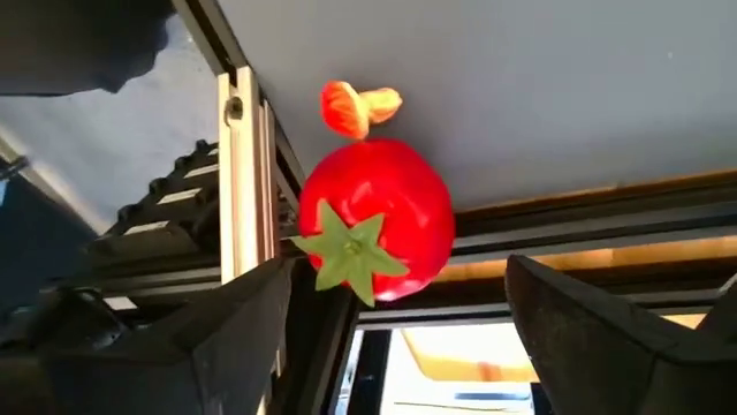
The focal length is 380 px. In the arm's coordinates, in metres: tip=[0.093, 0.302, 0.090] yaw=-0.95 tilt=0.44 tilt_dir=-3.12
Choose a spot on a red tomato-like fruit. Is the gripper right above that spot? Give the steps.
Red tomato-like fruit: at (382, 219)
Spot straight below the gripper: (443, 122)
Error right in the image ≈ -0.014 m
Error up in the image ≈ -0.012 m
Image right, in the arm's axes = (cos(yaw), sin(yaw)) = (cos(-0.95), sin(-0.95)) = (0.582, -0.813)
Image up, in the arm's axes = (-sin(yaw), cos(yaw)) = (0.813, 0.582)
Move = error right * image right + error up * image up = -0.014 * (0.582, -0.813) + (-0.012) * (0.813, 0.582) = (-0.018, 0.004) m
Target = tip + move = (0.093, 0.302) + (-0.018, 0.004) = (0.075, 0.306) m
Length of the move = sqrt((-0.018)^2 + 0.004^2) = 0.018 m
Lined up (within 0.02 m)? 0.018 < 0.02, so yes
